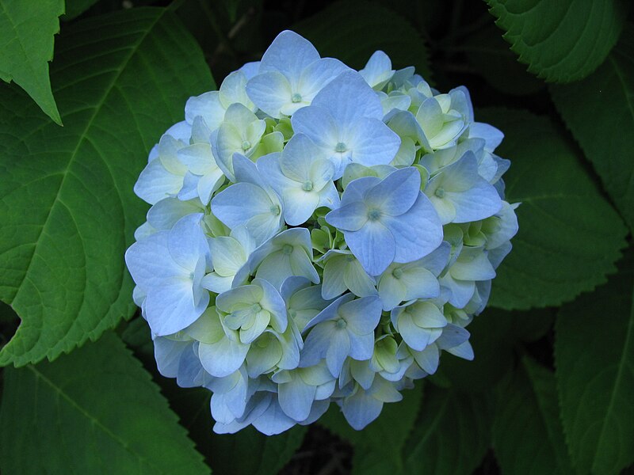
(1) Find the distance between the blue flower @ (171, 274) and the camera. Answer in a sentence.
Solution: The blue flower @ (171, 274) appears at a camera distance of 331 millimetres.
(2) How far does the camera sit from the single floret @ (387, 220)? Answer in a sentence.
Solution: Relative to the camera, the single floret @ (387, 220) sits at a depth of 313 millimetres.
(3) Camera-wise, the surface at (214, 260) or the surface at (162, 111), which is closer? Answer in a sentence.
Solution: Of the surface at (214, 260) and the surface at (162, 111), the shallower in depth is the surface at (214, 260).
(4) Relative to the camera, is the surface at (587, 236) farther off than the surface at (392, 199)? (Y/N)
Solution: Y
(5) The cluster of small flowers @ (316, 237) is how far from the camera? Answer in a sentence.
Solution: The depth of the cluster of small flowers @ (316, 237) is 318 millimetres.
(6) how far is it the surface at (214, 260) to the blue flower @ (171, 274)
Answer in a sentence.
Solution: The distance separating the surface at (214, 260) and the blue flower @ (171, 274) is roughly 22 millimetres.
(7) How far is the cluster of small flowers @ (316, 237) to the single floret @ (387, 220)? Answer in a sentence.
Solution: The Euclidean distance from the cluster of small flowers @ (316, 237) to the single floret @ (387, 220) measures 25 millimetres.
